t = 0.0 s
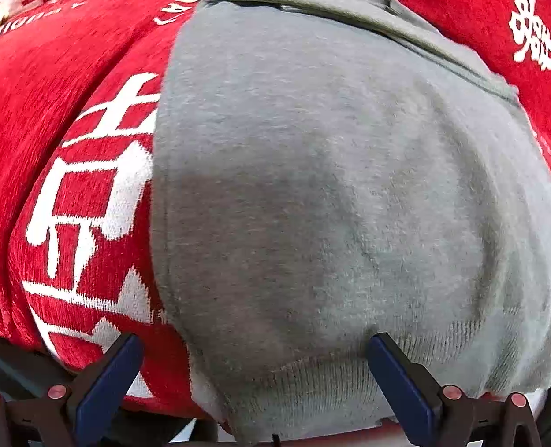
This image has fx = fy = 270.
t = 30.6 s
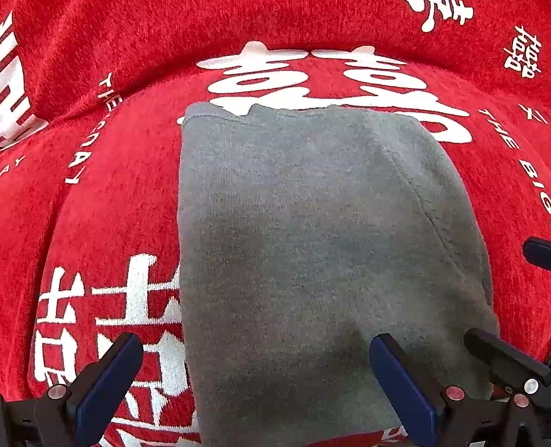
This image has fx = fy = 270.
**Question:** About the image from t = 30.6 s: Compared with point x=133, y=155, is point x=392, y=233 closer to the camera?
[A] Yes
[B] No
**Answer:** [A]

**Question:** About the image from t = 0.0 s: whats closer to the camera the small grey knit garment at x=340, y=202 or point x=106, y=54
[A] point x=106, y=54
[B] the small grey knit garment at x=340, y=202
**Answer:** [B]

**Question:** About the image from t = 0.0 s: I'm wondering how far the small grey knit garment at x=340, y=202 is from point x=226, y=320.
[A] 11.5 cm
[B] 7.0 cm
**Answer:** [B]

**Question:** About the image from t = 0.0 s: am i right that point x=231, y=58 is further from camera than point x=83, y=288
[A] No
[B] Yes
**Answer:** [B]

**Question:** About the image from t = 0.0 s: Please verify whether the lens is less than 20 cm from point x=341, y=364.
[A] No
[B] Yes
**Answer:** [B]

